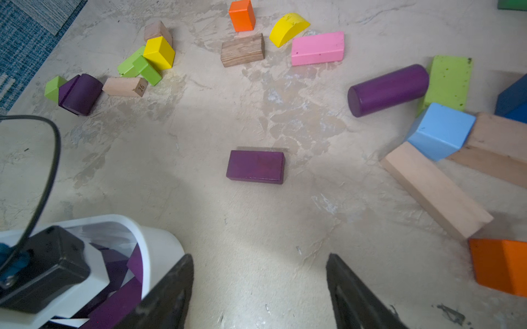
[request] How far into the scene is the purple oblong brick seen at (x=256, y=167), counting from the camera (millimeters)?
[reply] 192mm.
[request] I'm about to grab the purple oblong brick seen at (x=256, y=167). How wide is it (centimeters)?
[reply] 3.1cm.
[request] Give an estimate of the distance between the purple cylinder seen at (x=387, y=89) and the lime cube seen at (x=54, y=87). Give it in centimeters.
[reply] 49.7cm.
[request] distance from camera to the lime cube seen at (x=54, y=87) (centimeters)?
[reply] 31.7cm.
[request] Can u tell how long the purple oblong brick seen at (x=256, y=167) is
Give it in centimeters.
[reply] 6.0cm.
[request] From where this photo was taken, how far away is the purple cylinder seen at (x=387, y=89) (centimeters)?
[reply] 17.0cm.
